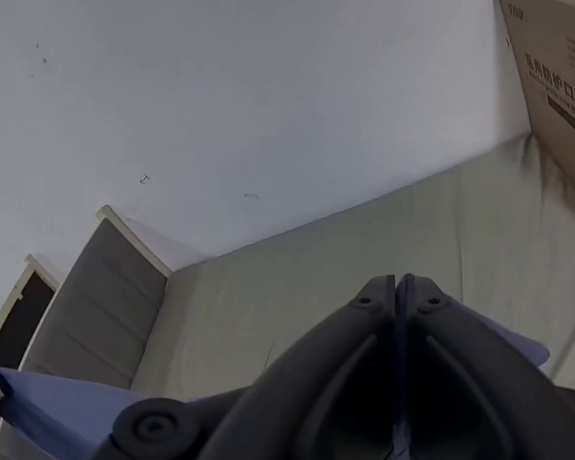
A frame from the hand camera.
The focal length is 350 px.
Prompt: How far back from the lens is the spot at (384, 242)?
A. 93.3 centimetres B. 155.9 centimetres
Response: A.

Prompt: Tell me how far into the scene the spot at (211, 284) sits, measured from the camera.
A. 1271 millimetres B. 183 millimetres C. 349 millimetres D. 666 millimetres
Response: A.

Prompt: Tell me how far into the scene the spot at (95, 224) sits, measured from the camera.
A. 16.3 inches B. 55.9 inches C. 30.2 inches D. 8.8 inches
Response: B.

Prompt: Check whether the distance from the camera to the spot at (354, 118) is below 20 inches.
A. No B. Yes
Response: A.

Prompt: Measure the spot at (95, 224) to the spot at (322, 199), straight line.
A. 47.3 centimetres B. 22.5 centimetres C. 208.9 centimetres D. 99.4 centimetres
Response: D.

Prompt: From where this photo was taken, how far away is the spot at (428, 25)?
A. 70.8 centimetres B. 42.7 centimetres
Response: A.

